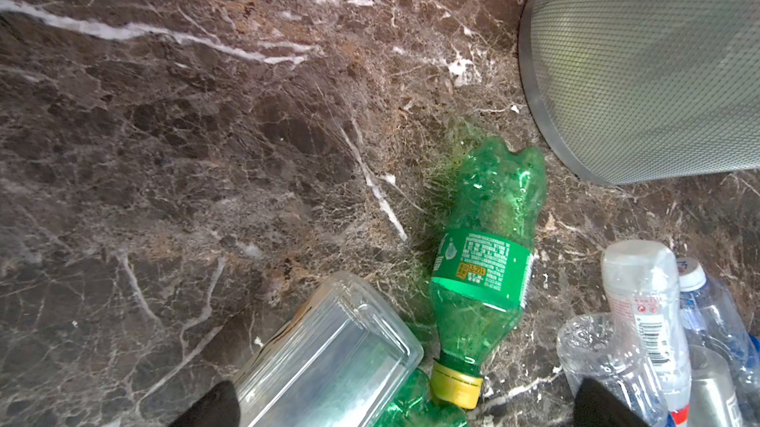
Input: If the printed label @ 733,400 and the green bottle @ 482,265 swapped places, would the printed label @ 733,400 look bigger to the camera afterward?
A: no
B: yes
Output: B: yes
Input: If y increases upward from the bottom of the image, is the y of the yellow cap @ 455,387 minus the y of the green bottle @ 482,265 positive or negative?
A: positive
B: negative
Output: B: negative
Input: Under the convention that brightness falls off with distance from the lens in a depth image, which object shows up more dimly, the green bottle @ 482,265 or the printed label @ 733,400?
A: the green bottle
B: the printed label
Output: B: the printed label
Input: A tray lid slides in from the camera's right side. Which is hidden first: the yellow cap @ 455,387 or the printed label @ 733,400?
A: the yellow cap
B: the printed label
Output: B: the printed label
Input: Dragging the printed label @ 733,400 to the left in the image: toward the centre or away from the centre?
A: toward the centre
B: away from the centre
Output: A: toward the centre
